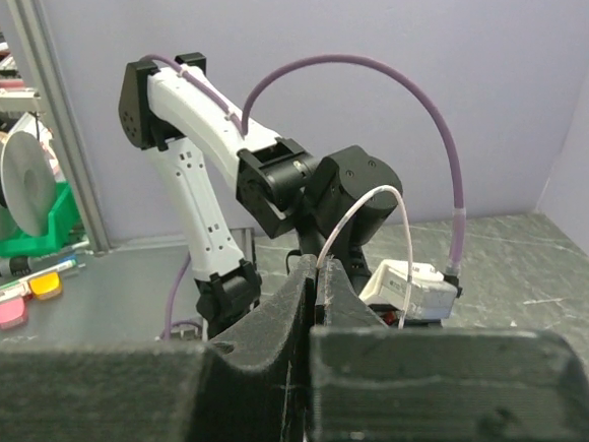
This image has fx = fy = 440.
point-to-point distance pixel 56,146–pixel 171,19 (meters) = 0.303
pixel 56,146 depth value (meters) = 0.808
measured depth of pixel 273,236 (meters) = 0.425
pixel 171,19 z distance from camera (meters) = 0.720
